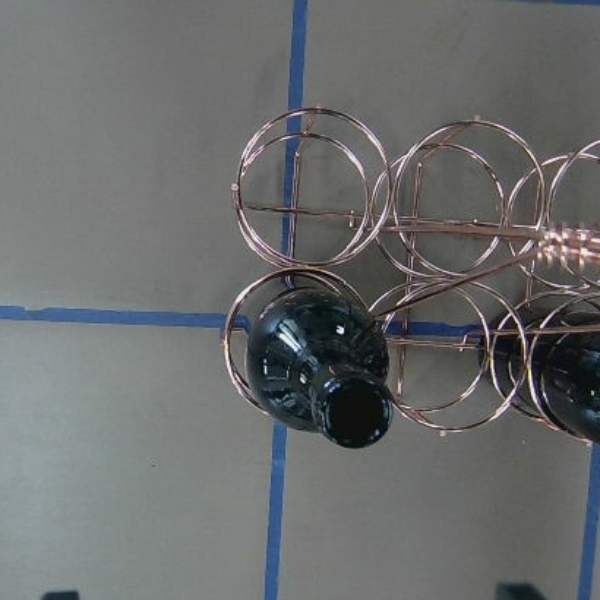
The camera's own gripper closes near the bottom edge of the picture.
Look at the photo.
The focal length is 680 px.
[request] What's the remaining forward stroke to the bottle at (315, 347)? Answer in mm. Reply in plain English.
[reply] The remaining forward travel before the fingers are even with the bottle at (315, 347) is 165 mm.
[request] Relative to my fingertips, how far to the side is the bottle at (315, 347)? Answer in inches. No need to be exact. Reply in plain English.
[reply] Laterally, the bottle at (315, 347) lies away from the gripper tips by 1 in right.
